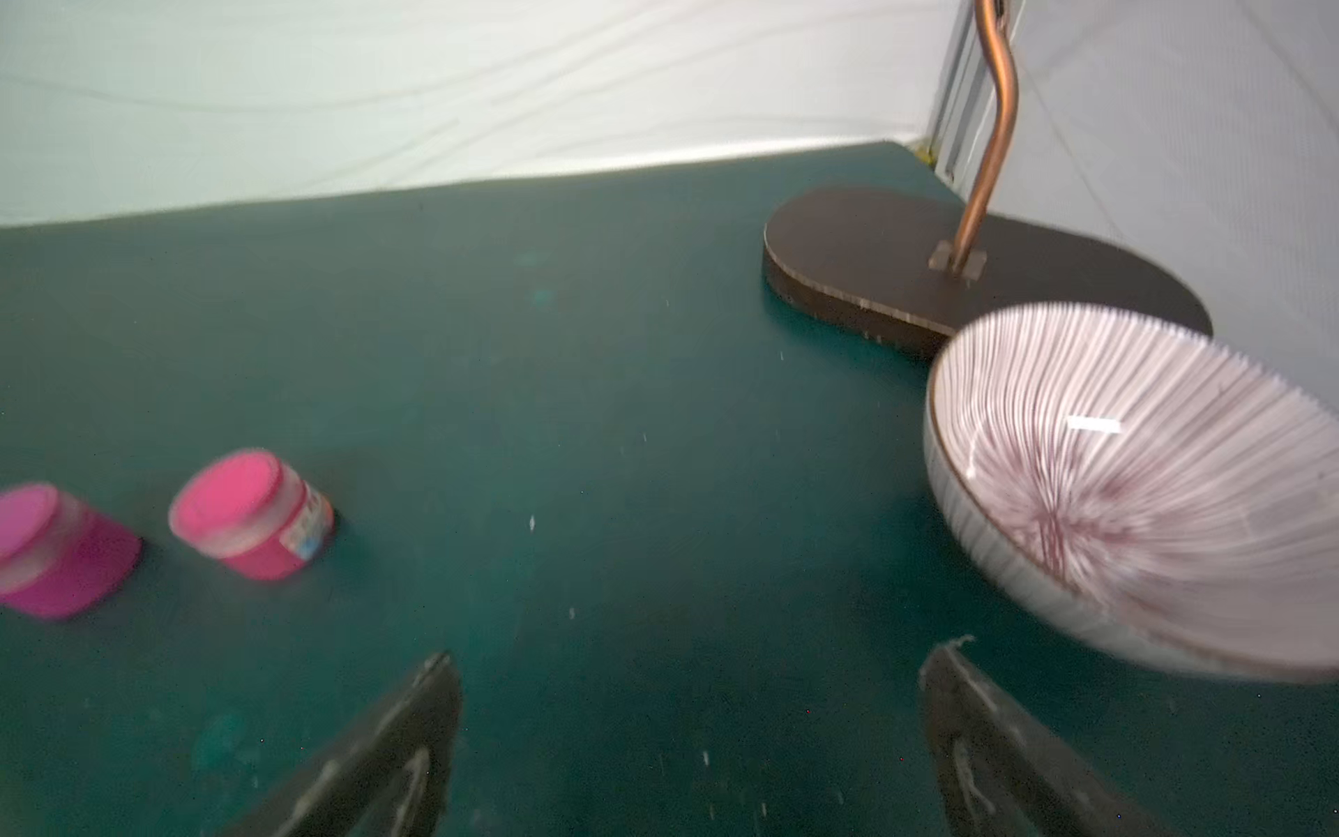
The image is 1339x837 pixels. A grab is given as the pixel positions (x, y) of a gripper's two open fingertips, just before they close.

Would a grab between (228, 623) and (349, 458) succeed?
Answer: Yes

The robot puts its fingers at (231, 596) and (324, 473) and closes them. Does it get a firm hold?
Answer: Yes

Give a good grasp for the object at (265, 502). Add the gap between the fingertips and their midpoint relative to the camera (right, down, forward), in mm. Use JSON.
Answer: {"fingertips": [[190, 594], [339, 471]], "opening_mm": 58, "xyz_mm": [-165, 44, 188]}

